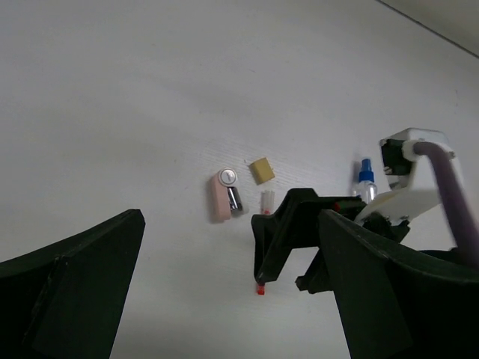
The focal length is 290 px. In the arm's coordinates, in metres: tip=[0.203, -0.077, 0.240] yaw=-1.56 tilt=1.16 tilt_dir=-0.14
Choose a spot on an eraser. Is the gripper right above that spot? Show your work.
Eraser: pixel (260, 167)
Going straight down, the gripper lands at: (178, 239)
Offset right in the image ≈ 0.107 m
Offset up in the image ≈ 0.099 m
Image right, in the arm's axes = (cos(yaw), sin(yaw)) = (cos(-1.56), sin(-1.56)) = (0.011, -1.000)
Image up, in the arm's axes = (-sin(yaw), cos(yaw)) = (1.000, 0.011)
Move = offset right × image right + offset up × image up = 0.107 × (0.011, -1.000) + 0.099 × (1.000, 0.011) = (0.100, -0.106) m
New position = tip + move = (0.203, -0.077) + (0.100, -0.106) = (0.303, -0.183) m
Length of the move = √(0.100² + (-0.106)²) = 0.146 m
Lined up (within 0.02 m)? 0.146 ≥ 0.02, so no
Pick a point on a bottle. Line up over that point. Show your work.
Bottle: pixel (364, 188)
Going straight down, the gripper lands at: (178, 239)
Offset right in the image ≈ 0.279 m
Offset up in the image ≈ 0.078 m
Image right, in the arm's axes = (cos(yaw), sin(yaw)) = (cos(-1.56), sin(-1.56)) = (0.011, -1.000)
Image up, in the arm's axes = (-sin(yaw), cos(yaw)) = (1.000, 0.011)
Move = offset right × image right + offset up × image up = 0.279 × (0.011, -1.000) + 0.078 × (1.000, 0.011) = (0.081, -0.278) m
New position = tip + move = (0.203, -0.077) + (0.081, -0.278) = (0.284, -0.355) m
Length of the move = √(0.081² + (-0.278)²) = 0.290 m
Lined up before moving (within 0.02 m)? 0.290 ≥ 0.02, so no
